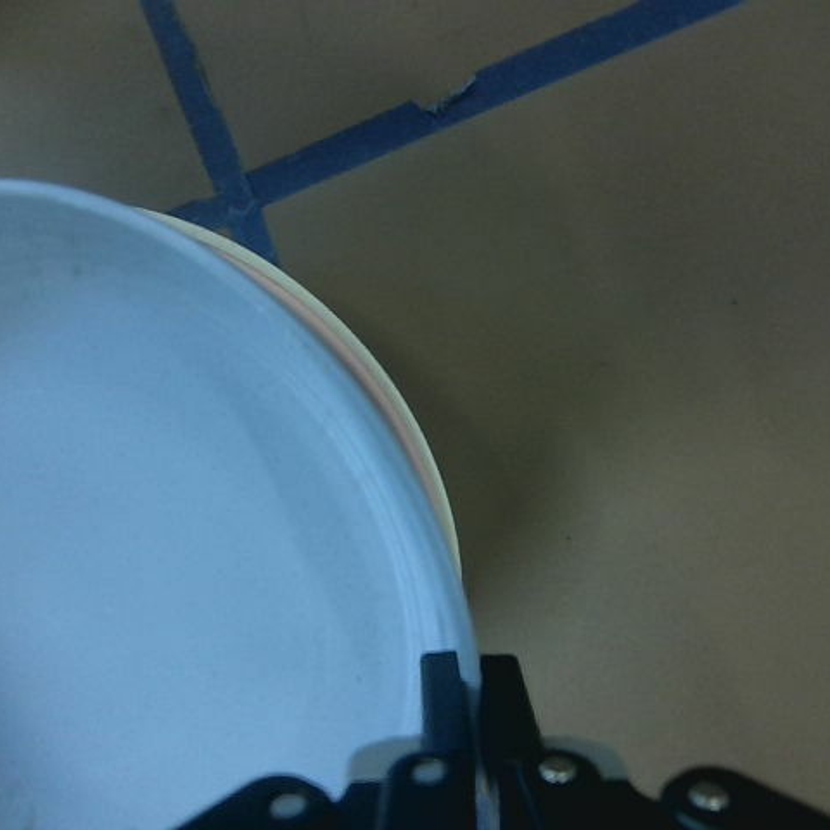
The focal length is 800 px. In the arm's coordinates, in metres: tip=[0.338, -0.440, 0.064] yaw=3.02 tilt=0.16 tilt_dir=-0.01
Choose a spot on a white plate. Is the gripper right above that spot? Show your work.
White plate: pixel (154, 574)
Going straight down, the gripper lands at: (490, 588)
Offset right in the image ≈ -0.078 m
Offset up in the image ≈ 0.017 m
Image right, in the arm's axes = (cos(yaw), sin(yaw)) = (cos(3.02), sin(3.02)) = (-0.993, 0.121)
Image up, in the arm's axes = (-sin(yaw), cos(yaw)) = (-0.121, -0.993)
Move = offset right × image right + offset up × image up = -0.078 × (-0.993, 0.121) + 0.017 × (-0.121, -0.993) = (0.075, -0.026) m
Target = tip + move = (0.338, -0.440) + (0.075, -0.026) = (0.413, -0.466) m
Length of the move = √(0.075² + (-0.026)²) = 0.079 m
Lined up (within 0.02 m)? 0.079 ≥ 0.02, so no
